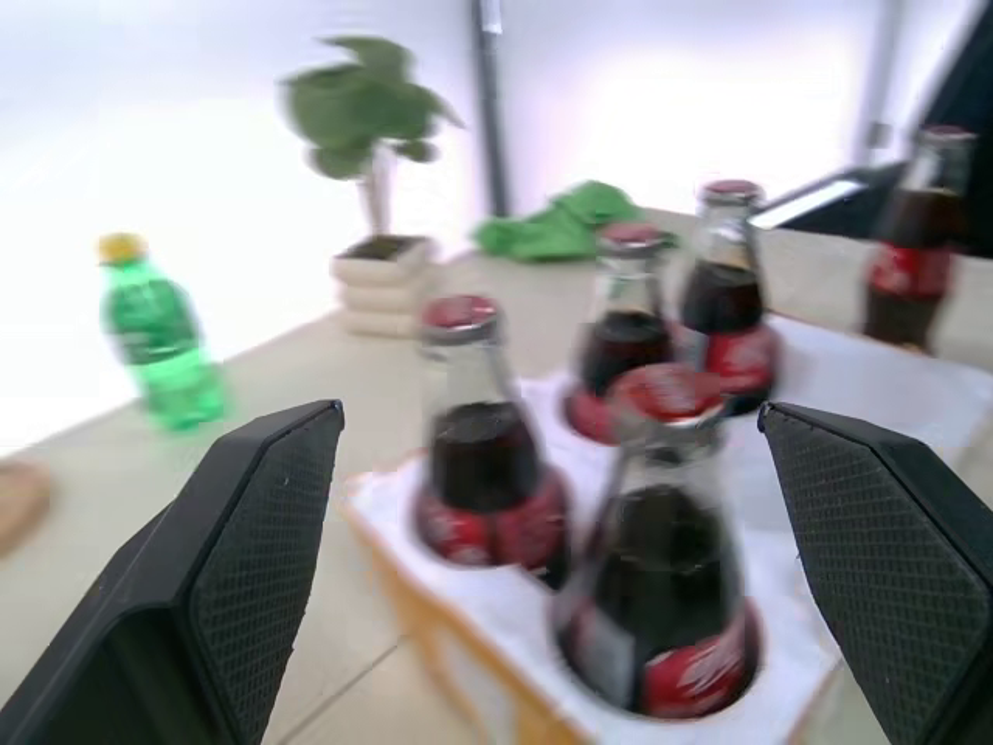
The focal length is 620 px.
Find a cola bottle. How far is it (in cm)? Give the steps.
Location: (491, 508)
Opposite edges: (491, 300), (491, 565)
Apparent span = 565 − 300 = 265 px
True span ≈ 9.7 cm
Depth = focal length × true span / apparent span = 620 × 9.7 / 265 = 22.7 cm
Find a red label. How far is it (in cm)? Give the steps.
Location: (908, 272)
Opposite edges: (910, 297), (913, 249)
Apparent span = √((913 − 910)² + (297 − 249)²) = 48 px
True span ≈ 3.3 cm
Depth = focal length × true span / apparent span = 620 × 3.3 / 48 = 42.6 cm
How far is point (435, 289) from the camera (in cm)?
66.9
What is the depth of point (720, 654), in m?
0.176
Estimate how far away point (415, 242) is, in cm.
64.0
